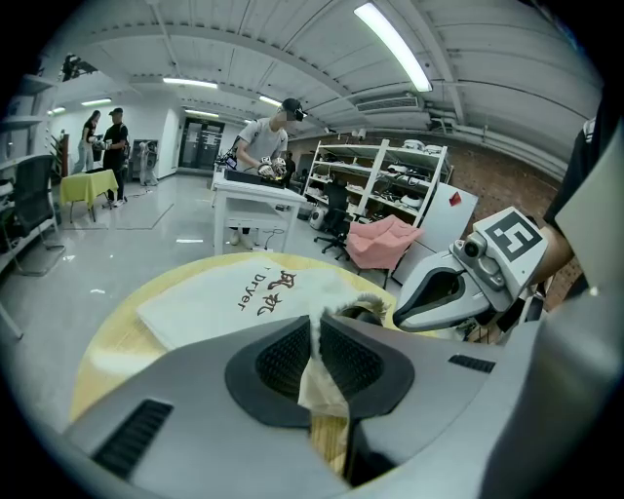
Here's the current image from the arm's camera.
Depth of the white bench at pixel x=255, y=190 from the viewer (m)? A rough figure will do. Digits only. Answer: 0.8
i need the depth for the surface at x=258, y=226
In m, please. A rough figure will do. Digits only. Answer: 1.0
Which sits further from the lens, the surface at x=247, y=141 or the surface at x=339, y=145? Answer: surface at x=339, y=145
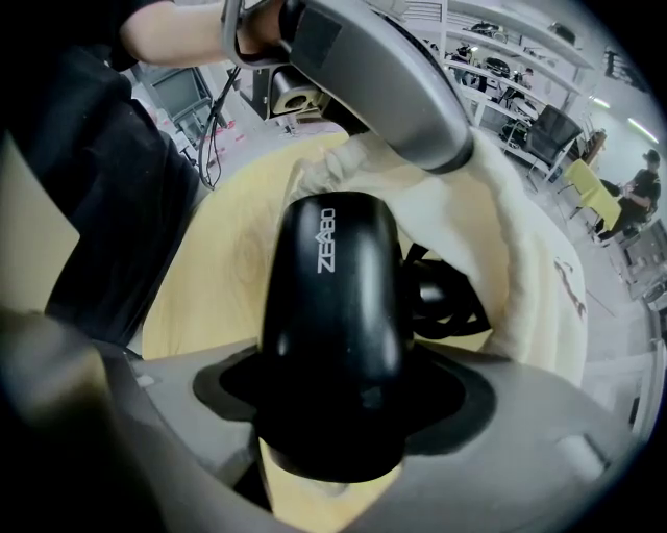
Depth of the surface at x=357, y=228 from the viewer (m)? A rough figure will do. Digits only. Answer: 0.1
i need the depth for the surface at x=371, y=294
In m, please. A rough figure will do. Digits only. Answer: 0.1
Which sits further from the lens, the surface at x=370, y=270 or the surface at x=242, y=135? Answer: surface at x=242, y=135
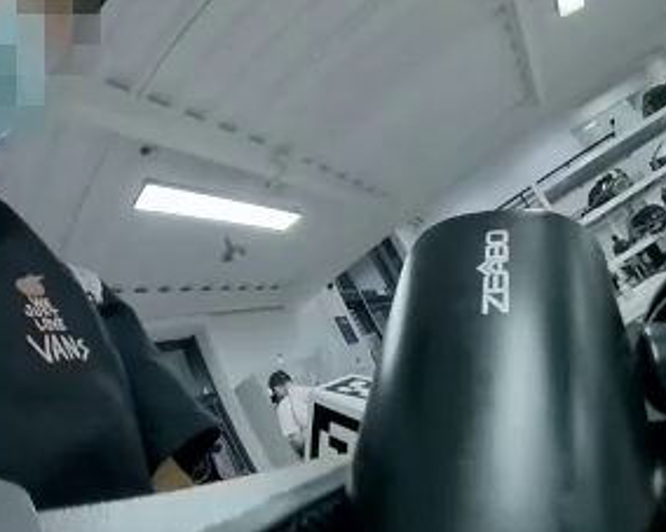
Depth of the surface at x=545, y=52 from the viewer (m)? A rough figure will do. Digits only. Answer: 2.6
i need the depth for the surface at x=322, y=94
In m, please. A rough figure will do. Digits only. Answer: 2.5
Which sits further from the lens, the dryer at pixel x=498, y=399 or the surface at x=460, y=106? Answer: surface at x=460, y=106
